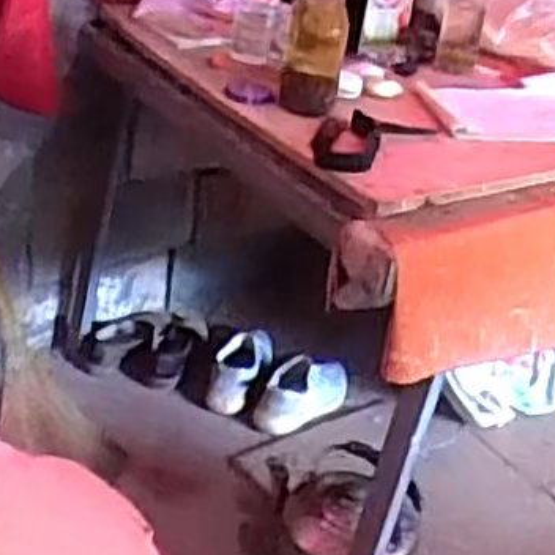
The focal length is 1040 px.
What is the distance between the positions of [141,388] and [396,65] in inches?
37.59

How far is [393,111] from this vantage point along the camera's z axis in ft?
5.126

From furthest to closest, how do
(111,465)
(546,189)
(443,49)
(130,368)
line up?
(130,368), (111,465), (443,49), (546,189)

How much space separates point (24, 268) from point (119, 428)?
1.286 ft

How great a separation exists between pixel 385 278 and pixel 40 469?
600 mm

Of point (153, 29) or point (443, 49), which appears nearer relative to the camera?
point (153, 29)

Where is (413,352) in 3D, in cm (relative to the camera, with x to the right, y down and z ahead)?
(17.8, 9.7, 136.0)

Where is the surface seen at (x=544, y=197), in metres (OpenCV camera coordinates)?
(0.371, -0.111, 1.430)

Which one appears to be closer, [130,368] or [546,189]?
[546,189]

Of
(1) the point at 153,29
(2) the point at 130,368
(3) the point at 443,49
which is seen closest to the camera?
(1) the point at 153,29

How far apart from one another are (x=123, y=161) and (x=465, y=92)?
794 mm

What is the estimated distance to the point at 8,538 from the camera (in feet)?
2.519

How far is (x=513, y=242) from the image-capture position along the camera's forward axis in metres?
1.387

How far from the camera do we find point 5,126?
6.377 ft

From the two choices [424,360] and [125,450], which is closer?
[424,360]

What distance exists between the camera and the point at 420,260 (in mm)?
1276

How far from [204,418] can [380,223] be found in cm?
108.3

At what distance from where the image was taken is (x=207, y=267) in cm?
260.2

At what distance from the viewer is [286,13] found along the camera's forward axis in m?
1.702

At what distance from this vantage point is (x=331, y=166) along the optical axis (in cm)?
136.3

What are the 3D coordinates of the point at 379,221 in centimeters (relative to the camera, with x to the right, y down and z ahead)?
(12.6, -7.0, 128.1)

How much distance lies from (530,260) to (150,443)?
1.018 metres

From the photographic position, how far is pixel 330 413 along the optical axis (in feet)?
7.475
